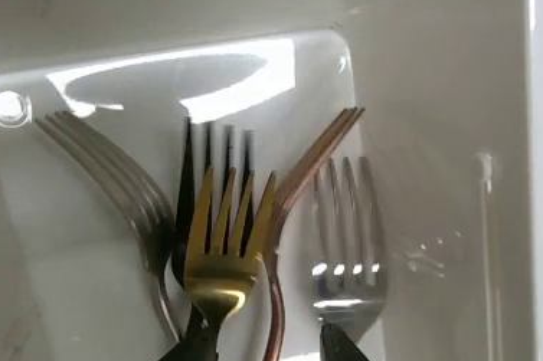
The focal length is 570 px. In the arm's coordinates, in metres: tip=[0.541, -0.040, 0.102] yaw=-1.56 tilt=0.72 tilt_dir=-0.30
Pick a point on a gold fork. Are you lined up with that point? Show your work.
Gold fork: pixel (216, 261)
Where the gripper would land if lowered vertically: (249, 311)
Gap right in the picture ≈ -0.009 m
Gap up in the picture ≈ 0.015 m
Picture right, in the arm's axes = (cos(yaw), sin(yaw)) = (cos(-1.56), sin(-1.56)) = (0.011, -1.000)
Picture up, in the arm's axes = (-sin(yaw), cos(yaw)) = (1.000, 0.011)
Move = gap right × picture right + gap up × picture up = -0.009 × (0.011, -1.000) + 0.015 × (1.000, 0.011) = (0.015, 0.009) m
Target = tip + move = (0.541, -0.040) + (0.015, 0.009) = (0.556, -0.031) m
Distance to move = √(0.015² + 0.009²) = 0.017 m
Lined up (within 0.02 m)? 0.017 < 0.02, so yes
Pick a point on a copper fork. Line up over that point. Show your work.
Copper fork: pixel (274, 275)
Where the gripper would land if lowered vertically: (249, 311)
Gap right in the picture ≈ 0.014 m
Gap up in the picture ≈ 0.004 m
Picture right, in the arm's axes = (cos(yaw), sin(yaw)) = (cos(-1.56), sin(-1.56)) = (0.011, -1.000)
Picture up, in the arm's axes = (-sin(yaw), cos(yaw)) = (1.000, 0.011)
Move = gap right × picture right + gap up × picture up = 0.014 × (0.011, -1.000) + 0.004 × (1.000, 0.011) = (0.004, -0.014) m
Target = tip + move = (0.541, -0.040) + (0.004, -0.014) = (0.545, -0.054) m
Distance to move = √(0.004² + (-0.014)²) = 0.015 m
Lined up before moving (within 0.02 m)? 0.015 < 0.02, so yes
